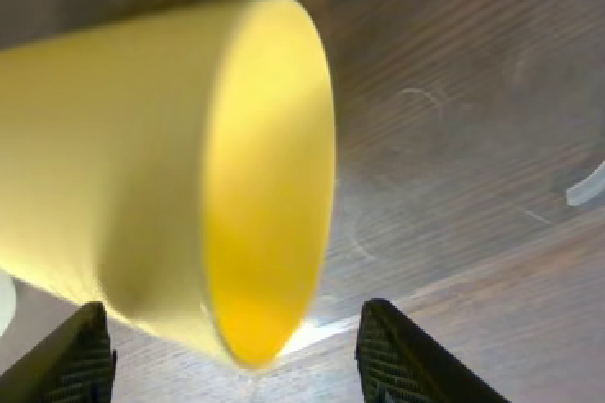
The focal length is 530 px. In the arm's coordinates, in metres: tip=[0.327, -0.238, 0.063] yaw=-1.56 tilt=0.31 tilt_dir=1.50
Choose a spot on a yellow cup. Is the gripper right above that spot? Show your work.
Yellow cup: pixel (72, 140)
Spot straight below the gripper: (311, 162)
Error right in the image: about -0.037 m
Error up in the image: about 0.027 m
Image right, in the arm's axes = (cos(yaw), sin(yaw)) = (cos(-1.56), sin(-1.56)) = (0.011, -1.000)
Image up, in the arm's axes = (-sin(yaw), cos(yaw)) = (1.000, 0.011)
Move = error right * image right + error up * image up = -0.037 * (0.011, -1.000) + 0.027 * (1.000, 0.011) = (0.027, 0.037) m
Goal = tip + move = (0.327, -0.238) + (0.027, 0.037) = (0.354, -0.201) m
Distance to move = sqrt(0.027^2 + 0.037^2) = 0.046 m
Lined up (within 0.02 m)? 0.046 >= 0.02, so no
